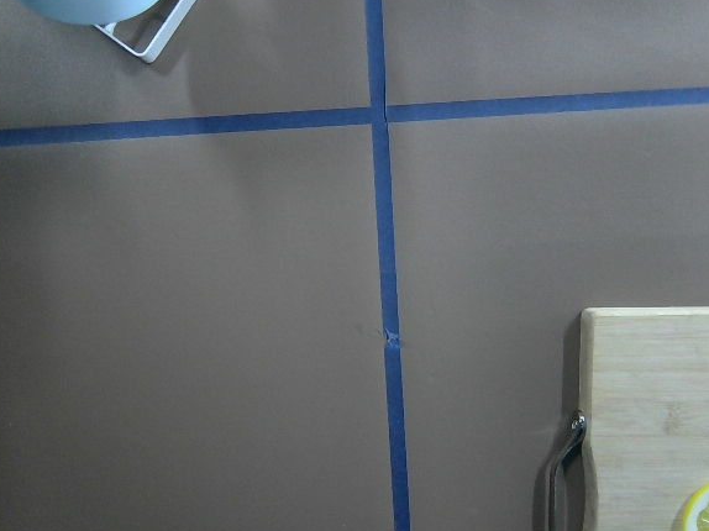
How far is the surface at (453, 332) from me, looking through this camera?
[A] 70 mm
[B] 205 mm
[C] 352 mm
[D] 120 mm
[C]
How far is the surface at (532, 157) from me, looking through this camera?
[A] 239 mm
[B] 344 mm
[B]
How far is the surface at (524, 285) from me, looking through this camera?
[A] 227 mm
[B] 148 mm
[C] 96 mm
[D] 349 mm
[D]
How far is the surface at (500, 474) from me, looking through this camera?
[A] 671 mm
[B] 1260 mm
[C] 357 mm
[C]
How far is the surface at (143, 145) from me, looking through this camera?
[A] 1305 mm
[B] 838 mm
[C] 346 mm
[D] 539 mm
[C]
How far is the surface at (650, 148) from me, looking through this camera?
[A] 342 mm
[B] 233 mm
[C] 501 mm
[A]
